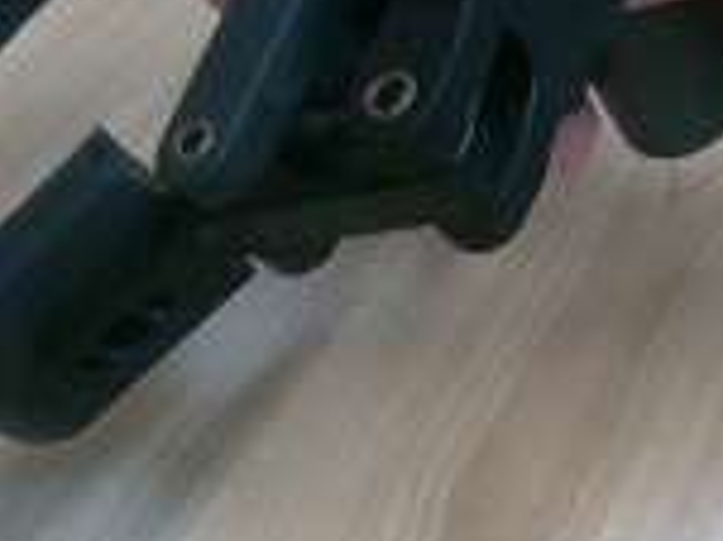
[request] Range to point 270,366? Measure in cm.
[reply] approximately 22.1 cm
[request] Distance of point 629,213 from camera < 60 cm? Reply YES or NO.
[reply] YES
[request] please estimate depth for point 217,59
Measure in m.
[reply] approximately 0.106 m
